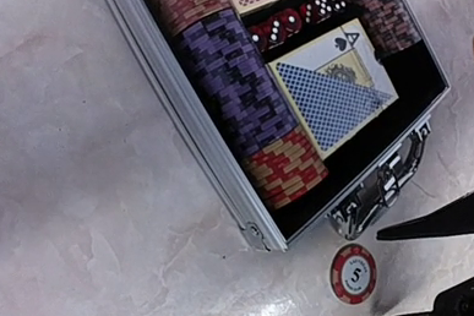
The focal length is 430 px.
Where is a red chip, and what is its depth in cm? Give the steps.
Position in the image: (354, 271)
Opposite edges: (353, 244), (353, 304)
Apparent size = 304 - 244 = 60 px
True size ~ 4.1 cm
Depth = focal length * true size / apparent size = 430 * 4.1 / 60 = 29.4 cm
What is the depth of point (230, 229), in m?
0.23
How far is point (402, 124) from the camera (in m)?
0.29
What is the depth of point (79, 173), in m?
0.19
